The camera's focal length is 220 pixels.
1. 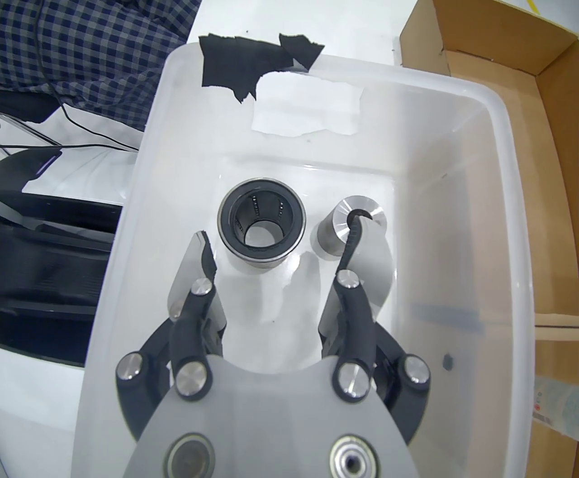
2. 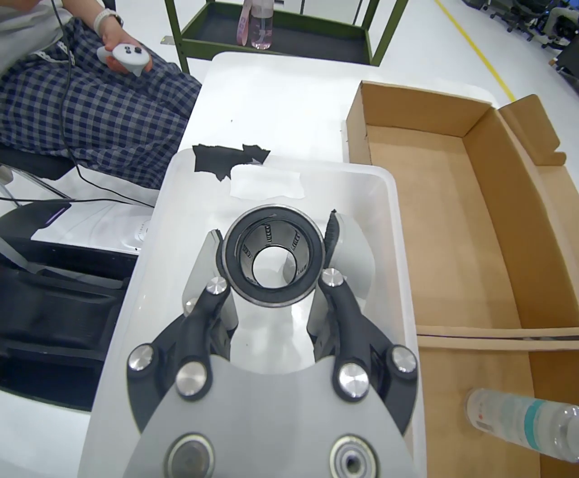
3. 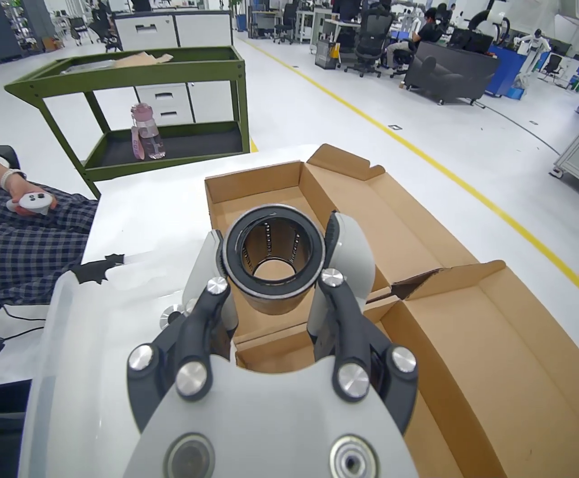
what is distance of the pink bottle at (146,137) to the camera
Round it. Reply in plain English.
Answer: The pink bottle at (146,137) has a depth from the camera of 90 cm.
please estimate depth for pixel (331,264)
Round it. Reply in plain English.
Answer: The distance from the camera to pixel (331,264) is 10 cm.
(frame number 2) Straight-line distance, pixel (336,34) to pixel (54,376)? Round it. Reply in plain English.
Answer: distance from pixel (336,34) to pixel (54,376) is roughly 138 cm
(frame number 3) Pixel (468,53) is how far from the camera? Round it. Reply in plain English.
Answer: Seen from the camera, pixel (468,53) lies at a depth of 235 cm.
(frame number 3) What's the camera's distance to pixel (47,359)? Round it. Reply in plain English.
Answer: The camera's distance to pixel (47,359) comes out to 20 cm.
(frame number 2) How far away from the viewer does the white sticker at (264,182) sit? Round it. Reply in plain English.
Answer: Along the camera's viewing axis, the white sticker at (264,182) is 21 cm out.
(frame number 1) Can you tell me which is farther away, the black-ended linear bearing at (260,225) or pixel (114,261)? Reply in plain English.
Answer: Looking at the black-ended linear bearing at (260,225) and pixel (114,261), the one further back is the black-ended linear bearing at (260,225).
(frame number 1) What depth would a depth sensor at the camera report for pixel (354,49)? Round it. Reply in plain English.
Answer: Seen from the camera, pixel (354,49) lies at a depth of 24 cm.
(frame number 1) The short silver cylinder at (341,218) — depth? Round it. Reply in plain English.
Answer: The z-distance from the camera to the short silver cylinder at (341,218) is 15 cm.
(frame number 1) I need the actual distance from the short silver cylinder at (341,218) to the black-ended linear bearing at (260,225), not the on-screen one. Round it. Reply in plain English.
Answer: Between the short silver cylinder at (341,218) and the black-ended linear bearing at (260,225), the distance is 7 cm.
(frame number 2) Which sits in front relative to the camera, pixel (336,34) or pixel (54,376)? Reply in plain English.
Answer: Between pixel (336,34) and pixel (54,376), the one that comes first in depth is pixel (54,376).
